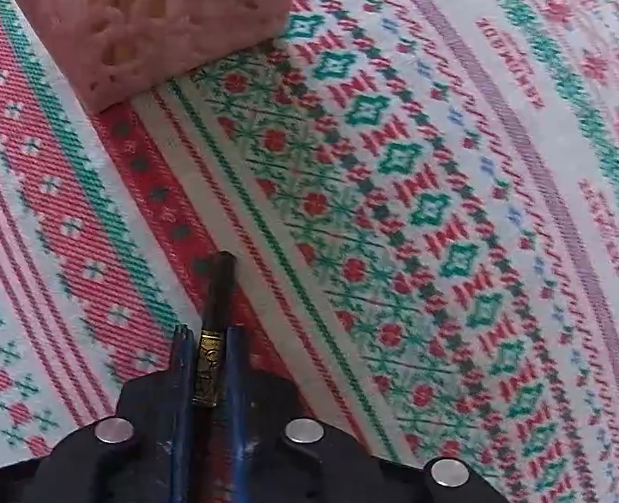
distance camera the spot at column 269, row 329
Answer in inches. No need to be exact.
5 inches.
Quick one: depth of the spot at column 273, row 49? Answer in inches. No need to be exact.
6 inches.
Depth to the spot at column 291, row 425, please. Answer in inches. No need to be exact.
3 inches.
